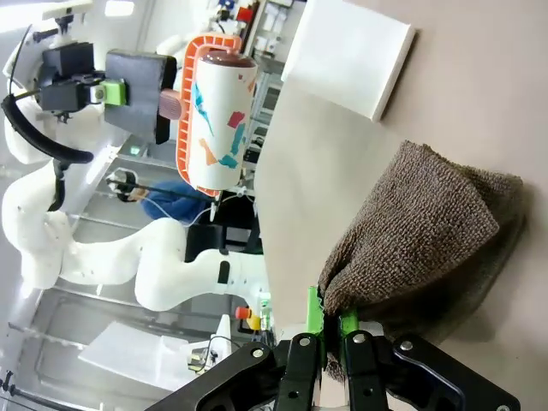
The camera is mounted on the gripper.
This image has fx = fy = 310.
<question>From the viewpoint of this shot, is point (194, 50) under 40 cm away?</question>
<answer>Yes.</answer>
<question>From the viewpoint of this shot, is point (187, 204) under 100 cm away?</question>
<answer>No.</answer>
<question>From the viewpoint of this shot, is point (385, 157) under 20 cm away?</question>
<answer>No.</answer>
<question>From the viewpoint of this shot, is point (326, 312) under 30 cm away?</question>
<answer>Yes.</answer>
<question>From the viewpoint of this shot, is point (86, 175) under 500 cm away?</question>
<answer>Yes.</answer>
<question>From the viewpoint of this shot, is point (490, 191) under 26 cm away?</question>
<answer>Yes.</answer>
